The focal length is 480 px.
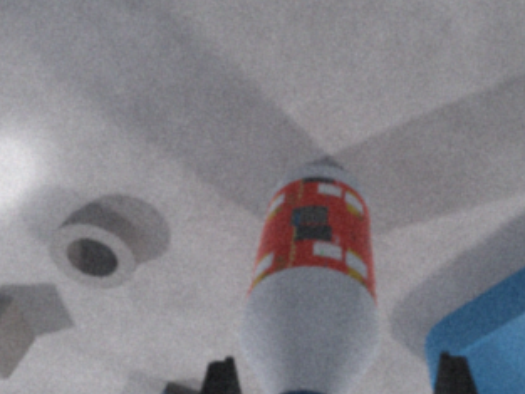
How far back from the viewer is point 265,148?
28.7 centimetres

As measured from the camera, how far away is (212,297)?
1.170ft

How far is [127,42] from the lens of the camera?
268 mm

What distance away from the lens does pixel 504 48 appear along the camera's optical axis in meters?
0.237

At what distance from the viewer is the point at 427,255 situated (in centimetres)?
31.1

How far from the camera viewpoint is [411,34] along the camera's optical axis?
241mm

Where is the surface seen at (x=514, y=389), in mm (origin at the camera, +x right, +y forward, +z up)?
(212, 366, -163)

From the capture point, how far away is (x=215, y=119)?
283 mm

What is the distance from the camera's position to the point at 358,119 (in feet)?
0.883

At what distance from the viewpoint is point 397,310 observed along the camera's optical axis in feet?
1.117
